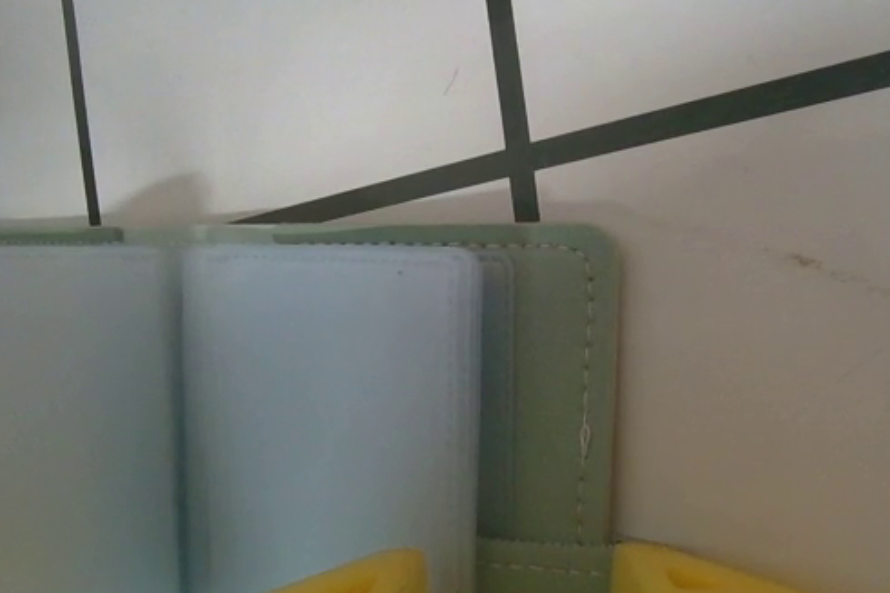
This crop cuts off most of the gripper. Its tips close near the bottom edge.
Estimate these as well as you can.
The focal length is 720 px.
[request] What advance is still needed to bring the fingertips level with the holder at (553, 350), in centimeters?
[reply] 1.4 cm
